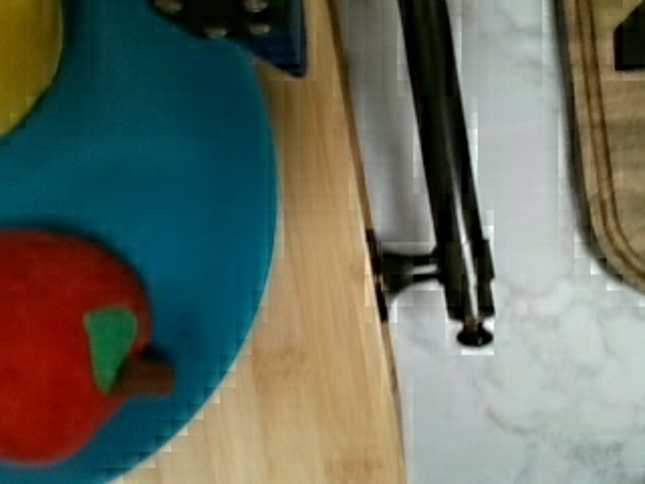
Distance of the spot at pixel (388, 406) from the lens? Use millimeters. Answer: Maybe 240 millimeters.
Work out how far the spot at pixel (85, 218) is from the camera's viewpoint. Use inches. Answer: 9.6 inches, roughly.
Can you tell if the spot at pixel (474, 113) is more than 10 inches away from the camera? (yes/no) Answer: Yes.
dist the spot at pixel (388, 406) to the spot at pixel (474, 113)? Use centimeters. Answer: approx 19.0 centimeters
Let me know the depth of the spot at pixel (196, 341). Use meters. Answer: 0.230 meters or so.
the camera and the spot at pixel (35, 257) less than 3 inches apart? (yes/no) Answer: No.
